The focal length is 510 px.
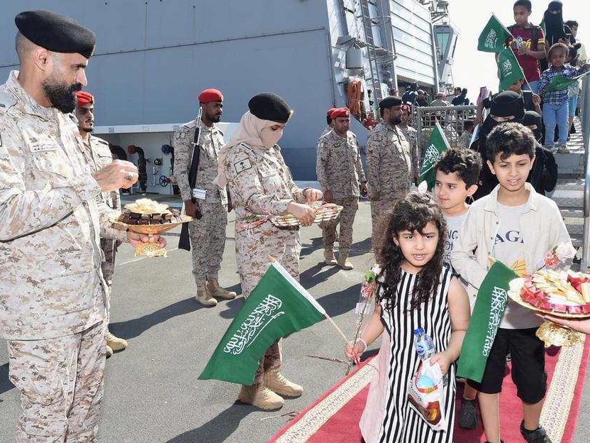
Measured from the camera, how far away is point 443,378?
233 cm

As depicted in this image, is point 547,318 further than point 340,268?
No

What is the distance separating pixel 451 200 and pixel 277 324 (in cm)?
153

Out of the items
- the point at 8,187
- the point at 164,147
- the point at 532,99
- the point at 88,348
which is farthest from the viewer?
the point at 164,147

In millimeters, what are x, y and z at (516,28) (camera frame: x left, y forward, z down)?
(-3319, 7438, -2896)

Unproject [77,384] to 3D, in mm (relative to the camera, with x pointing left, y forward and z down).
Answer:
(1019, 2494, 767)

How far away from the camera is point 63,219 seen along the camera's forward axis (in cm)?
233

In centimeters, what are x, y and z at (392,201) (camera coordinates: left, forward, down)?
(-136, 705, -28)

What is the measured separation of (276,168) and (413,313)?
1.60m

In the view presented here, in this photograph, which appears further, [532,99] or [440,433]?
[532,99]

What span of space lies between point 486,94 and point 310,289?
489 centimetres

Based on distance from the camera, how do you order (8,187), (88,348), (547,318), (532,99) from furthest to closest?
1. (532,99)
2. (88,348)
3. (8,187)
4. (547,318)

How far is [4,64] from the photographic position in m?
19.3

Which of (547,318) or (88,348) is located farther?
(88,348)

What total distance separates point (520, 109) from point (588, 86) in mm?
3267

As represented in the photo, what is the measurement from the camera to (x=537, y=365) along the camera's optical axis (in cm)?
278

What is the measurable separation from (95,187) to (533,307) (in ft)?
5.96

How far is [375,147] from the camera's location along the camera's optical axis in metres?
7.06

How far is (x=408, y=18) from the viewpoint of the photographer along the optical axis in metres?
19.3

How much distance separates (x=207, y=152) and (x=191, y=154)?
0.18m

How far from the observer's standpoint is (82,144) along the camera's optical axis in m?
2.76

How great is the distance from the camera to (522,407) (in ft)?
11.4

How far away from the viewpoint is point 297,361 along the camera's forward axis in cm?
449
